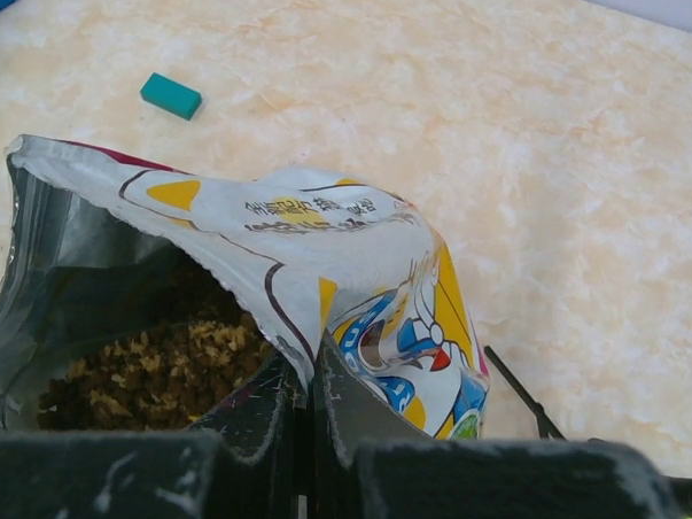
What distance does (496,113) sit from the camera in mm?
507

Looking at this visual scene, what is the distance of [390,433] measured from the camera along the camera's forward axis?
75 millimetres

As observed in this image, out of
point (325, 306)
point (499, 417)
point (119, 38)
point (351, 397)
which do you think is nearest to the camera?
point (351, 397)

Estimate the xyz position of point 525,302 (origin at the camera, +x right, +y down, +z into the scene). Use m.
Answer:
(0.158, 0.038, 0.446)

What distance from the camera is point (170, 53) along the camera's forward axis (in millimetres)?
479

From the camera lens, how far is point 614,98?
535mm

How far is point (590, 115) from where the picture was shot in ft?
1.716

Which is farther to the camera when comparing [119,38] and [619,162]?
[619,162]

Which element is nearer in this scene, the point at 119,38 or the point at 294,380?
the point at 294,380

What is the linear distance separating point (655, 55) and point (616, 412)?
0.396 meters

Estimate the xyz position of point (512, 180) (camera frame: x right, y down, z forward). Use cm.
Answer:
(15.9, -7.5, 48.5)

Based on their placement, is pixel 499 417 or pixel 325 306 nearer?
pixel 325 306

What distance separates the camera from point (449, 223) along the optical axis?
46.1cm

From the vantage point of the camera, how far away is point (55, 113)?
1.449ft

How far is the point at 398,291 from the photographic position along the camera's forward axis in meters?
0.174

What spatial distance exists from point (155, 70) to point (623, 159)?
1.544ft

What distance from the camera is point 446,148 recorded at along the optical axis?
48.6cm

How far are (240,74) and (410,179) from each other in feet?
0.638

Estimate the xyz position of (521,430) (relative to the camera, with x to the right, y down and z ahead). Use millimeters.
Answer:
(143, 139, 408)

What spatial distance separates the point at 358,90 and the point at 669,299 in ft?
1.153

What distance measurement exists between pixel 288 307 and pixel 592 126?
0.502m

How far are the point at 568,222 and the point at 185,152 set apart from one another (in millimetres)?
363

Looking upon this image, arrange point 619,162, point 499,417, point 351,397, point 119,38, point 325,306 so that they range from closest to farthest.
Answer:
point 351,397, point 325,306, point 499,417, point 119,38, point 619,162
